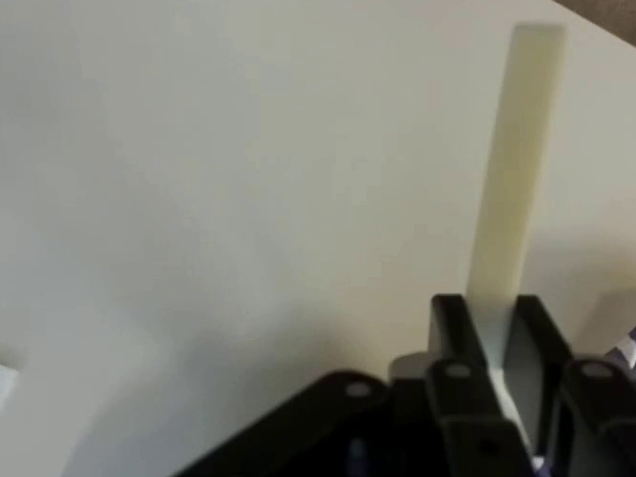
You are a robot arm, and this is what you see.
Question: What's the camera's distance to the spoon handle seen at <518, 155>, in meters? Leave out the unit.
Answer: 0.149

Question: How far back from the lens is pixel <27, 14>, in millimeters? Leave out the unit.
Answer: 267

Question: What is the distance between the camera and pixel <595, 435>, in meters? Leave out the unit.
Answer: 0.104

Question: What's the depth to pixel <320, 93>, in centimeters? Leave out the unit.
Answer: 29.9

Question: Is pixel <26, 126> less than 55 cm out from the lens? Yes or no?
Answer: yes

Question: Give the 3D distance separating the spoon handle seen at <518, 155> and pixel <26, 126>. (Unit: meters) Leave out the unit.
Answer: 0.178

